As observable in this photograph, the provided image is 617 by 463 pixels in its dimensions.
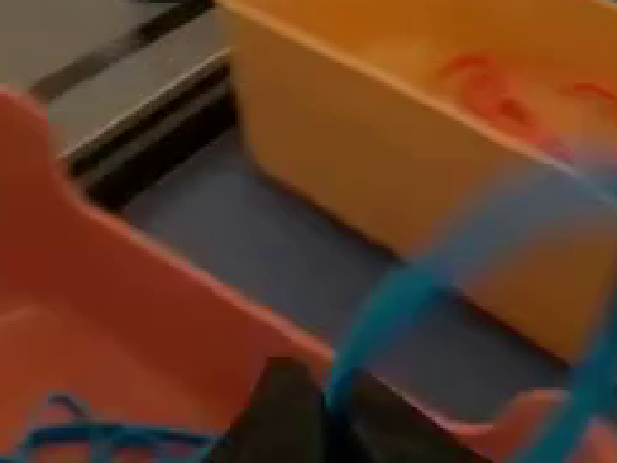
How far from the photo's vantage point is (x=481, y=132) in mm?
222

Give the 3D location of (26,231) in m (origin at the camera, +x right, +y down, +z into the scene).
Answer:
(-0.087, 0.000, 0.247)

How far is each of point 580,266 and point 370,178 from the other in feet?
0.243

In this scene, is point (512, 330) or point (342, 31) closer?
point (512, 330)

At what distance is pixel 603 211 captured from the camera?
0.692ft

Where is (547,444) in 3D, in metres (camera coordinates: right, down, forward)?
(0.045, 0.041, 0.158)

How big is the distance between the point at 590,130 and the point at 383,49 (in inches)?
3.71

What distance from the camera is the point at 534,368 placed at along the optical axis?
0.266 m

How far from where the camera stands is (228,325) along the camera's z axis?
22.1 centimetres

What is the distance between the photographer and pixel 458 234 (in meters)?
0.258

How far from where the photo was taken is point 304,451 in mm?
78

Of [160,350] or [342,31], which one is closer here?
[160,350]

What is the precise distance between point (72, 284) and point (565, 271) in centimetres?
14.8

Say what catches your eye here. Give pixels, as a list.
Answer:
- blue rubber band (592, 294)

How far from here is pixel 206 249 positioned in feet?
0.964

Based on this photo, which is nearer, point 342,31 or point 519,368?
point 519,368

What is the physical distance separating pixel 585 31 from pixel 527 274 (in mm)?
137

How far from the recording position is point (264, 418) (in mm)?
86
